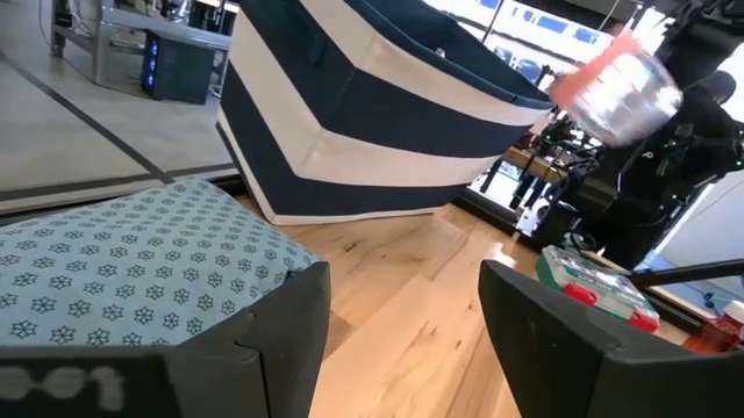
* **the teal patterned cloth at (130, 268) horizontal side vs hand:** Left.
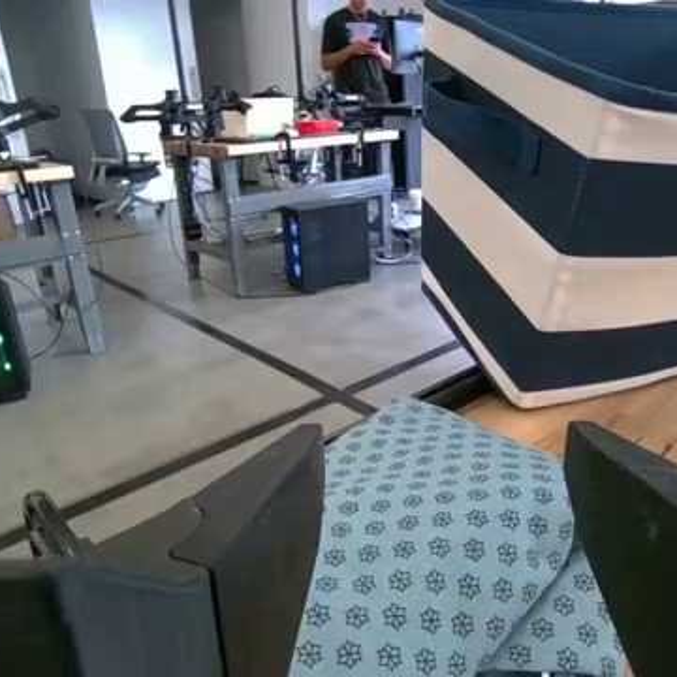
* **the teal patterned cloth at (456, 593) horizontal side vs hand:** Right.
